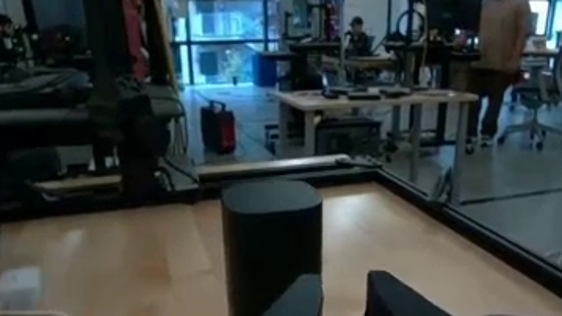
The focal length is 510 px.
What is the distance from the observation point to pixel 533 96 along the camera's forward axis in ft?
16.154

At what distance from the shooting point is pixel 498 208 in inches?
130.41

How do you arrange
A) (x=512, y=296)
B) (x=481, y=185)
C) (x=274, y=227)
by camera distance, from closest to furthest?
(x=274, y=227) < (x=512, y=296) < (x=481, y=185)

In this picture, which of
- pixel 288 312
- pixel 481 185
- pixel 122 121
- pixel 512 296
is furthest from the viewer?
pixel 481 185

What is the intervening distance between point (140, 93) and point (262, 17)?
4.717 meters

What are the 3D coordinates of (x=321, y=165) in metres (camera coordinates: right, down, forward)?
(0.071, 0.014, 0.888)

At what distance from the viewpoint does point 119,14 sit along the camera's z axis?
0.663m

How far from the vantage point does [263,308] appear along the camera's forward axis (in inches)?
11.42

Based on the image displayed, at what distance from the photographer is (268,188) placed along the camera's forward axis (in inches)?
12.24

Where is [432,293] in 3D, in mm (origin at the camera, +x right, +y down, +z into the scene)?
(146, 131, 473)

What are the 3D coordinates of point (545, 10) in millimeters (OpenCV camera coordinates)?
(2652, -1474, 5137)

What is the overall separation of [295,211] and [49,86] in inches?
38.65

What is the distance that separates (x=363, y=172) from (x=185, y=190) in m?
0.292

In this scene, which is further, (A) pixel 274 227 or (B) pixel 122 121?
(B) pixel 122 121

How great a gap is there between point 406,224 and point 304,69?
434.3cm

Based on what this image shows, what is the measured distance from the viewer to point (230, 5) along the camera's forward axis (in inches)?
202.55

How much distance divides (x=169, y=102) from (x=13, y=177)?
0.243m

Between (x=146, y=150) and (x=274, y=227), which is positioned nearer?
(x=274, y=227)

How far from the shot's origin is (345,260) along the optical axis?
1.794 feet

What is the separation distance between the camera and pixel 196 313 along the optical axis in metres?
0.447

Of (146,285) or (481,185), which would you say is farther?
(481,185)

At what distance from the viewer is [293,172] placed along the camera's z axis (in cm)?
85.2

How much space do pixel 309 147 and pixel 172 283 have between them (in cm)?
274.6
